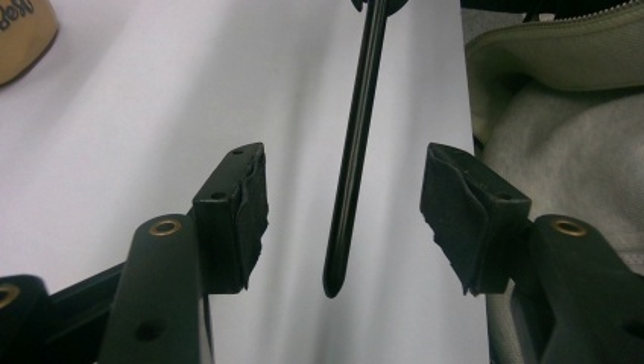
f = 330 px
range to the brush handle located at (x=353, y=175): 3.9in
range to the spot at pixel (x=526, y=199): 2.9in
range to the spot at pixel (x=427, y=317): 6.3in
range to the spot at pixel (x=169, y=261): 2.5in
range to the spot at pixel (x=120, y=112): 7.7in
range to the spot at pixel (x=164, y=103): 8.0in
